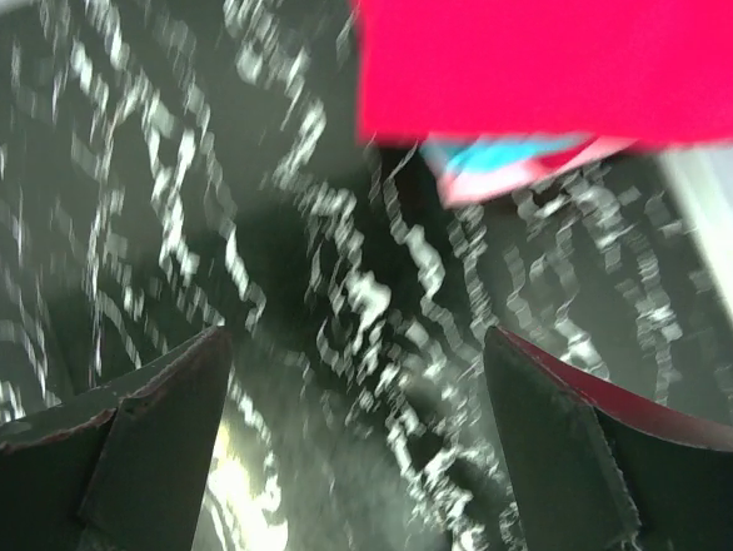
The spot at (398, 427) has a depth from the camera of 38 cm.
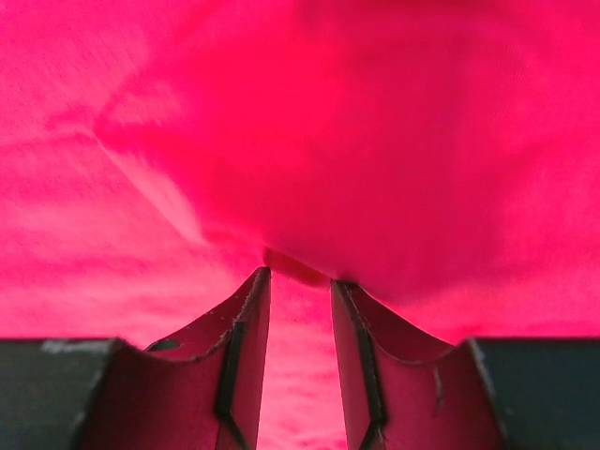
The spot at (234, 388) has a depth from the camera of 7 cm.
